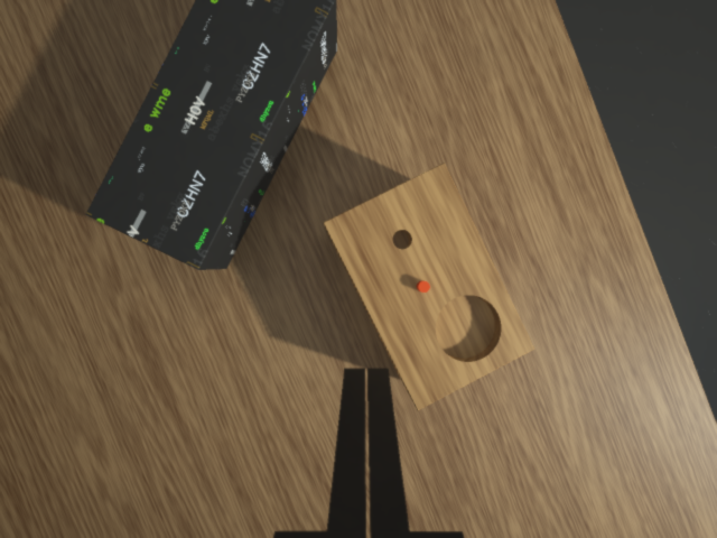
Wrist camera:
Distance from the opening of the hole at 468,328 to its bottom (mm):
11 mm
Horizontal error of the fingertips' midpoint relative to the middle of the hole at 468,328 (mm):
78 mm
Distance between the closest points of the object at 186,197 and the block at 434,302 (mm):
61 mm
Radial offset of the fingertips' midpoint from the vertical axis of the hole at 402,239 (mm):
75 mm
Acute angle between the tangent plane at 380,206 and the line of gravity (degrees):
90 deg
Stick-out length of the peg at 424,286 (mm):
7 mm
